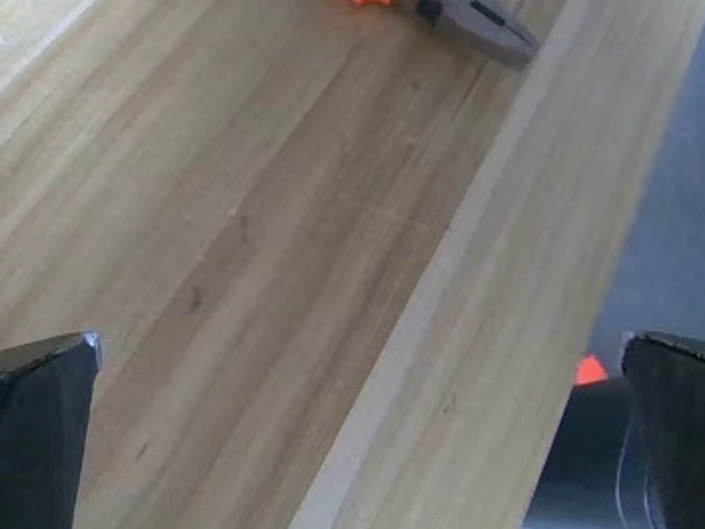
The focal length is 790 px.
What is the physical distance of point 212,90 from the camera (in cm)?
24.7

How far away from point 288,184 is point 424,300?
0.05m

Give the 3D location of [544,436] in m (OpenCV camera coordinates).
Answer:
(0.053, 0.049, 0.223)

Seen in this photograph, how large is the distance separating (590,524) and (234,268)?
0.750ft

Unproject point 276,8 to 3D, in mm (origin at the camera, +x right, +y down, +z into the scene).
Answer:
(-26, -87, 271)

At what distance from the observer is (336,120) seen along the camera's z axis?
0.26 meters

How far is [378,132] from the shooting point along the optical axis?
257 millimetres

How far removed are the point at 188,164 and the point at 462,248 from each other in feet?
0.28

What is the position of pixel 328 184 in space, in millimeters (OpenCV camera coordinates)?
(-8, -24, 242)

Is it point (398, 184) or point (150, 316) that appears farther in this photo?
point (398, 184)

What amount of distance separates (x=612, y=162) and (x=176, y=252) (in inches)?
6.09

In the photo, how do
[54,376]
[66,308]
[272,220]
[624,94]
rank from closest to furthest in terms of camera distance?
[54,376], [66,308], [272,220], [624,94]

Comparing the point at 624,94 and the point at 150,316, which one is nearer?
the point at 150,316

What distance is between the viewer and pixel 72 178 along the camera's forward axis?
8.60 inches

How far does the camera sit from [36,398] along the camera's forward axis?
8.0 centimetres

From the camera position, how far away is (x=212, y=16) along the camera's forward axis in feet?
0.86

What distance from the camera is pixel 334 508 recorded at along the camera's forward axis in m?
0.20

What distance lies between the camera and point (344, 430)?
0.21 metres

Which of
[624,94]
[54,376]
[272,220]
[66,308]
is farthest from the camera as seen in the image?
[624,94]

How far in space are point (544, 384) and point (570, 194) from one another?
7.0 centimetres

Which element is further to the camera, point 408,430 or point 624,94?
point 624,94

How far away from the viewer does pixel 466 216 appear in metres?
0.25

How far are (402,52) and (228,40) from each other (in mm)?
60
